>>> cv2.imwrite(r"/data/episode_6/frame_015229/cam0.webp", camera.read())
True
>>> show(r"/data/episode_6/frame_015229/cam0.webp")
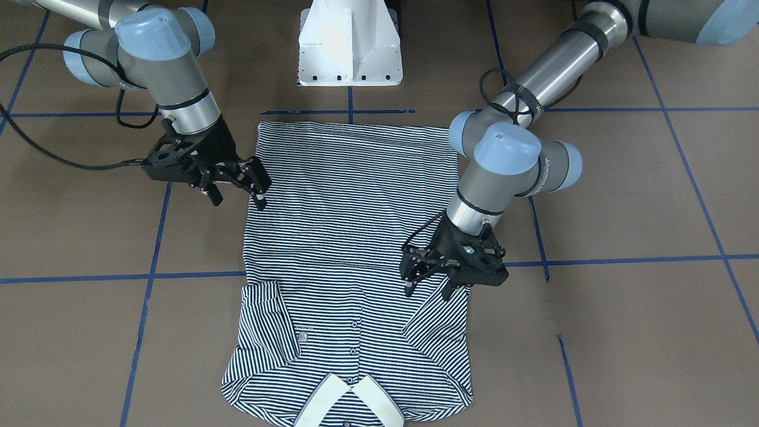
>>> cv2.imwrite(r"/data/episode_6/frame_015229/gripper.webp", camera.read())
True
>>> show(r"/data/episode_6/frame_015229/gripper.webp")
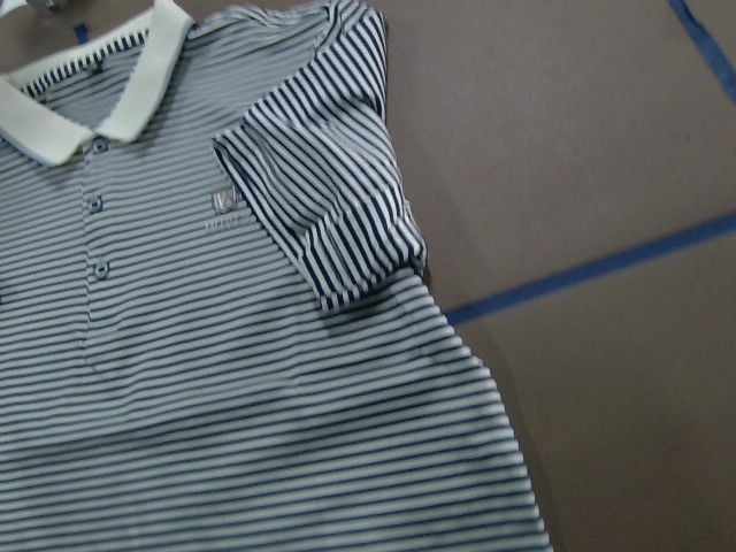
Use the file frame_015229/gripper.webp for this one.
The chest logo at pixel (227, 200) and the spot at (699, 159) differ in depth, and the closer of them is the spot at (699, 159).
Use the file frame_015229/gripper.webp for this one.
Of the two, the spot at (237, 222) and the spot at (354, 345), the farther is the spot at (237, 222).
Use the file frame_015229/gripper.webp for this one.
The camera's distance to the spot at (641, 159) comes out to 289 mm.
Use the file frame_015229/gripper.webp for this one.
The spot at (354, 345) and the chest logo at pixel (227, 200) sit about 135 mm from each other.
